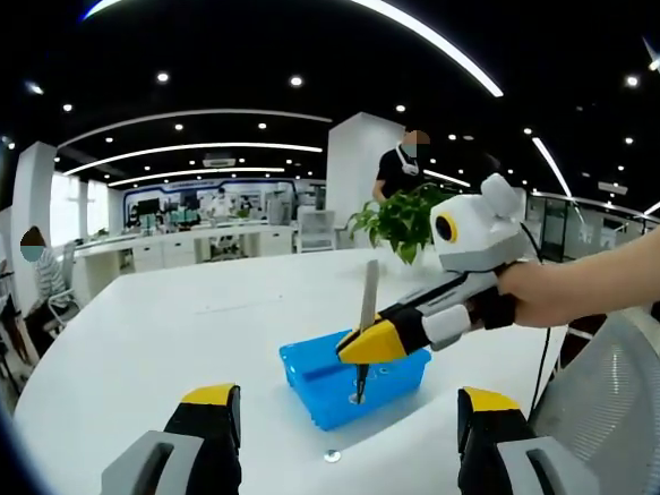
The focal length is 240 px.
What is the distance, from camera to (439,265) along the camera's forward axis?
1016 millimetres

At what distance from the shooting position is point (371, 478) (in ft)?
0.451

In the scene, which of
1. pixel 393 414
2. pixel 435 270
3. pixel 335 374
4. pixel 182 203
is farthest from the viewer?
pixel 182 203

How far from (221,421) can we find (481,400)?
0.112 meters

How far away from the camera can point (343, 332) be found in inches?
13.03

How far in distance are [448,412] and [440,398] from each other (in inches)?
1.16

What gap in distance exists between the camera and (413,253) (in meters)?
0.740

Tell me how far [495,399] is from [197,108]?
4.146m

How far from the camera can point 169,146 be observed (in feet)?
12.533

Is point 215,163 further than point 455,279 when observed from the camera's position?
Yes

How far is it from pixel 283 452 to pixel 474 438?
0.204 meters

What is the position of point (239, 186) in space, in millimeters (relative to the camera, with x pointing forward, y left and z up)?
(5198, 2122, 1456)

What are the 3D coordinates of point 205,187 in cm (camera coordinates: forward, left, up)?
(504.2, 297.6, 148.6)

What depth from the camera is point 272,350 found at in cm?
36.6

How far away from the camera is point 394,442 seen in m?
0.181

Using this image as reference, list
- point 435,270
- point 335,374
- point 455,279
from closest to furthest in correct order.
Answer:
point 455,279 < point 335,374 < point 435,270

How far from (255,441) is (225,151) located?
5801 mm

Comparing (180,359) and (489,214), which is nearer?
(489,214)

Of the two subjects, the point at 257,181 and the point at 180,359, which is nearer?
the point at 180,359

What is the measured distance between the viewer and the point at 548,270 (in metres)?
0.132

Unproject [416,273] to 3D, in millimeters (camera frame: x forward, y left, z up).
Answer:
(872, -329, -97)

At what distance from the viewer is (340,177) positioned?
12.253 feet

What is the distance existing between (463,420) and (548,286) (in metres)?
0.134
